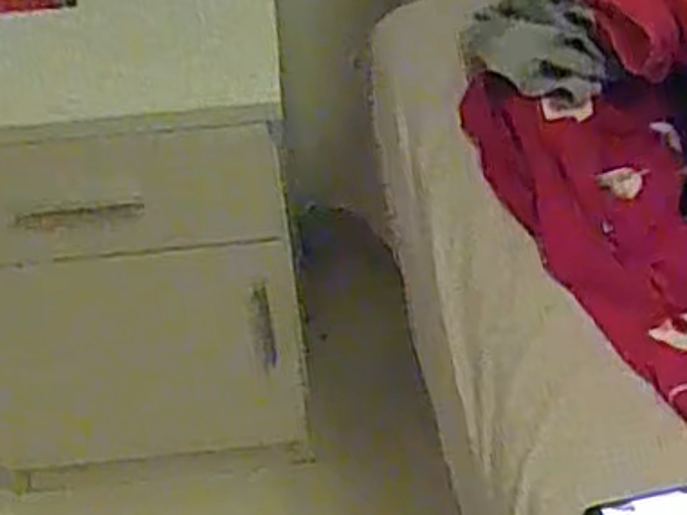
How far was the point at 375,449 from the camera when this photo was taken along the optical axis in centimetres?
127.7

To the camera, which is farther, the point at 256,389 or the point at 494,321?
the point at 256,389

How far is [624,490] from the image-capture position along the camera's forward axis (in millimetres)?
739

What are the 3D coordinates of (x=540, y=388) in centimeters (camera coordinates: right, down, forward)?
(14.9, 9.9, 83.0)

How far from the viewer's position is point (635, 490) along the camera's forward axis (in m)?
0.735

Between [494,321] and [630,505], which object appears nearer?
[630,505]

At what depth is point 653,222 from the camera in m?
0.896

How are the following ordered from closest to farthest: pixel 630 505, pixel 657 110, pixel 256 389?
pixel 630 505, pixel 657 110, pixel 256 389

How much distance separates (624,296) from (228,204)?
0.403 m

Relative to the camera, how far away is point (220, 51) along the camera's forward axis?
1.166 meters

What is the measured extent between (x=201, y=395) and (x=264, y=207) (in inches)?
10.22

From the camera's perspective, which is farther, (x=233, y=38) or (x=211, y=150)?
(x=233, y=38)

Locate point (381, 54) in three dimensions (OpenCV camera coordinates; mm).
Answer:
(39, -207, 1134)

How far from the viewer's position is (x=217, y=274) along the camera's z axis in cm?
113.6

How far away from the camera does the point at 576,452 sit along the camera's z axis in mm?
773

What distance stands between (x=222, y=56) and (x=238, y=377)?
0.346 metres

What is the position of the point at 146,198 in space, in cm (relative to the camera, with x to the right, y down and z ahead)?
(-18.5, -5.5, 105.6)

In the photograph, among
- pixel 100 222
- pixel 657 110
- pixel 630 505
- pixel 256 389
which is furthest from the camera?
pixel 256 389

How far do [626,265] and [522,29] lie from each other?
23.7cm

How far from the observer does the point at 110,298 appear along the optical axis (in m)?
1.136

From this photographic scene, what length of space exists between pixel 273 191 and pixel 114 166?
152 mm

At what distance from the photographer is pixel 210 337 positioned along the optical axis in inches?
46.82

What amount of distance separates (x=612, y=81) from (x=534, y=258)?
0.599 ft
